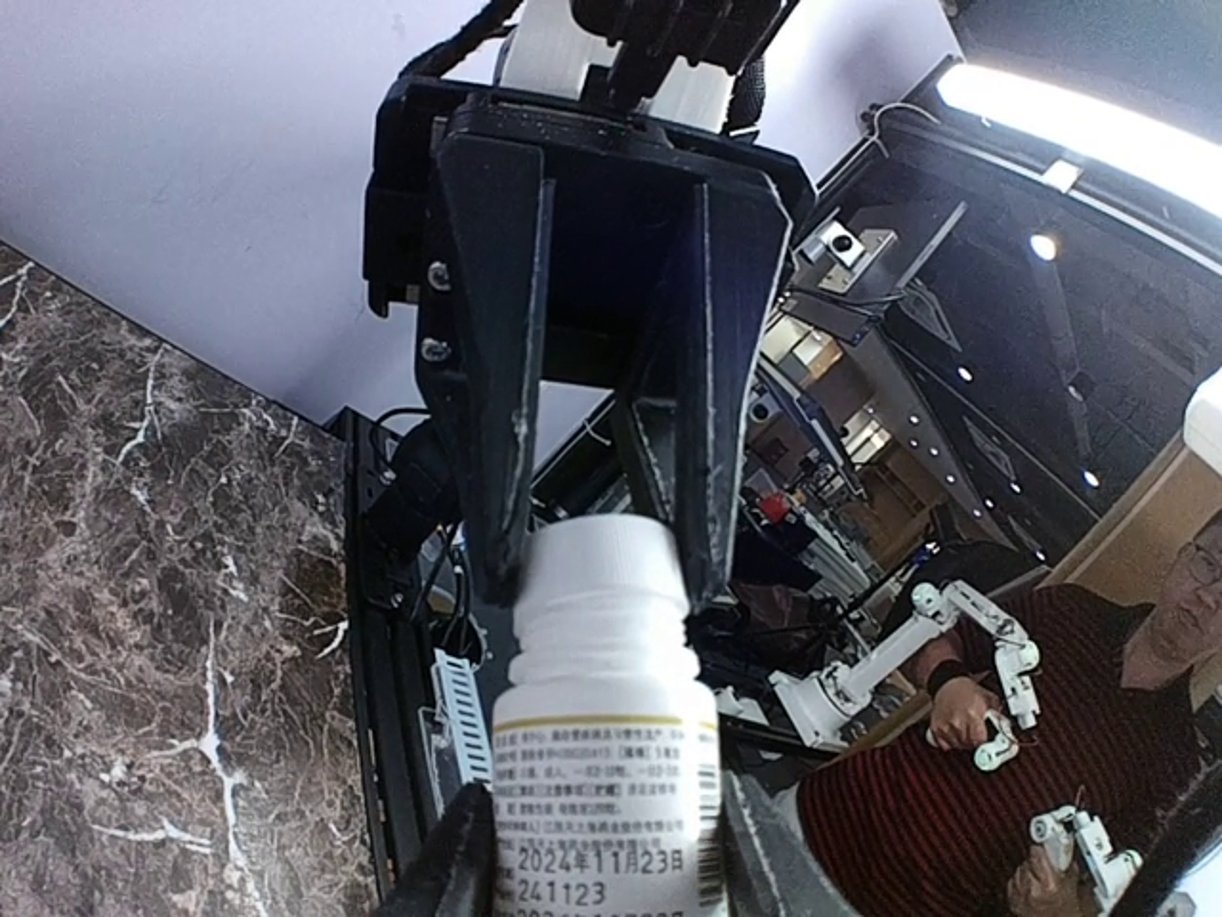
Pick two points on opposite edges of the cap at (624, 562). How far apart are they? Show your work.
True size ≈ 2.3 cm
Endpoints: (526, 562), (678, 562)
Apparent size = 678 - 526 = 152 px
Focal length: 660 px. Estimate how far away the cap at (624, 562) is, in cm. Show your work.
Depth = focal length * true size / apparent size = 660 * 2.3 / 152 = 10.0 cm
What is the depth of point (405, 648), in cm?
53.5
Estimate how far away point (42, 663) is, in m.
0.268
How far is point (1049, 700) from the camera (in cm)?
77.0
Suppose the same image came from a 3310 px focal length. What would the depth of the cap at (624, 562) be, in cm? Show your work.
Depth = focal length * true size / apparent size = 3310 * 2.3 / 152 = 50.1 cm
